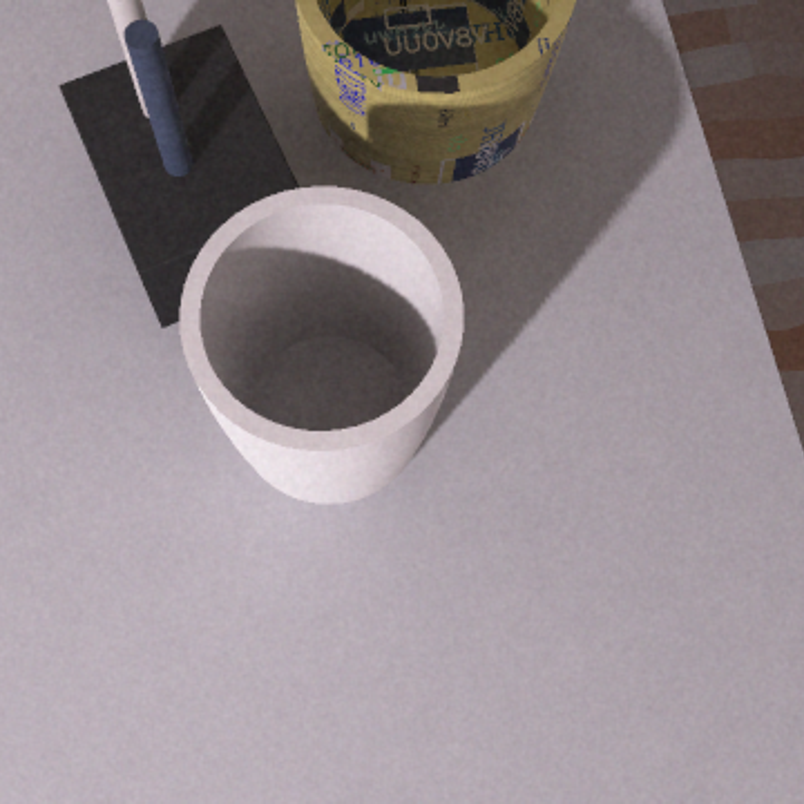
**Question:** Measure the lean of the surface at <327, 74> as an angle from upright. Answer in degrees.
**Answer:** ~3°

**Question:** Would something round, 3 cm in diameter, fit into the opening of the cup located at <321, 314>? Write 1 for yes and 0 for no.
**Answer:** 1

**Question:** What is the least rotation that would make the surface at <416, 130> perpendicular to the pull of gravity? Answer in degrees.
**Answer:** ~87°

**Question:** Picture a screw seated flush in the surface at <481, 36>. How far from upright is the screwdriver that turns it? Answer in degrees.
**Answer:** ~0°

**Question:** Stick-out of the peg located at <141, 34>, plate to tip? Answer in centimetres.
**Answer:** ~6 cm

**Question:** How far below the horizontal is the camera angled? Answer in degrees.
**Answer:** ~72°

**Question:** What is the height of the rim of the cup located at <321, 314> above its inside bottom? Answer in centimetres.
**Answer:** ~7 cm

